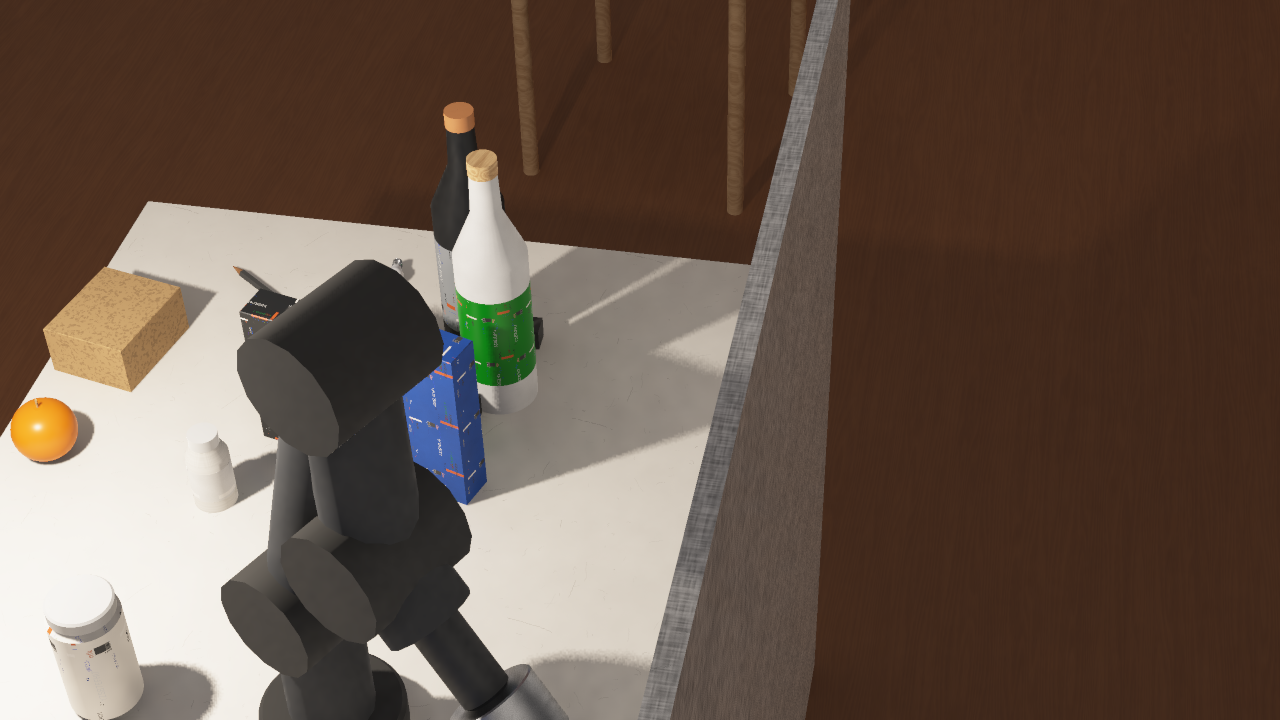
3D dist the box at pixel column 116, row 329 to the jar at pixel column 92, row 647 - 0.5 meters.
farthest of the jar at pixel column 92, row 647 and the box at pixel column 116, row 329 - The box.
